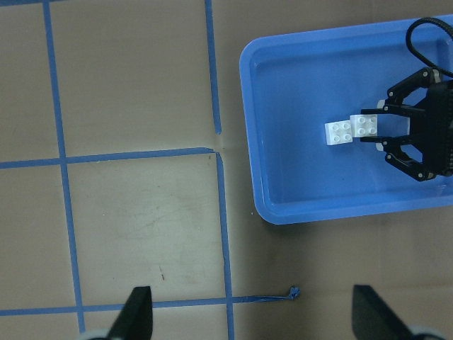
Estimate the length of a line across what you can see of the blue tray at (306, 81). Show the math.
Actual size: about 26.3 cm
Edge pixels: (334, 29), (356, 215)
Apparent size = sqrt((356 - 334)^2 + (215 - 29)^2) = 187 px
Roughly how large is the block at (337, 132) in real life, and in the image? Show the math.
Actual size: about 3.7 cm
Edge pixels: (325, 134), (351, 130)
Apparent size = sqrt((351 - 325)^2 + (134 - 130)^2) = 26 px
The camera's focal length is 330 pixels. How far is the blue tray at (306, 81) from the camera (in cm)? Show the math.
Distance from the camera = focal length * actual size / apparent size = 330 * 26.3 / 187 = 46.4 cm
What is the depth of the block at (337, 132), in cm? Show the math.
Distance from the camera = focal length * actual size / apparent size = 330 * 3.7 / 26 = 47.0 cm
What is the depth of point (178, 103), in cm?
49.5
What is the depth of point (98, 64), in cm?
49.3
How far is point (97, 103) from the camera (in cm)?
49.8
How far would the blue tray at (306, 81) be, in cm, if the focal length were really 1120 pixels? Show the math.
Distance from the camera = focal length * actual size / apparent size = 1120 * 26.3 / 187 = 157.5 cm
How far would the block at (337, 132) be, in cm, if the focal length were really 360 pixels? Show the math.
Distance from the camera = focal length * actual size / apparent size = 360 * 3.7 / 26 = 51.2 cm
